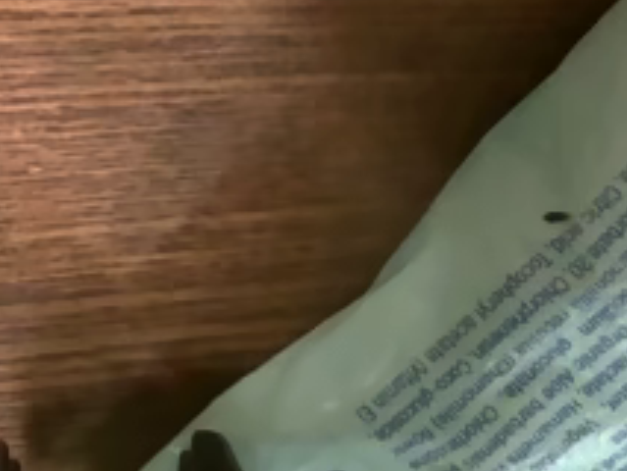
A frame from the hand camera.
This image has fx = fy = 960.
the point at (48, 128) distance from viewpoint (cm)	9
the point at (475, 351) z-depth (cm)	10
the point at (66, 145) range from camera (cm)	9
viewer distance to the point at (543, 466) (cm)	10
point-to-point distance the point at (160, 10)–the point at (475, 351) (cm)	4
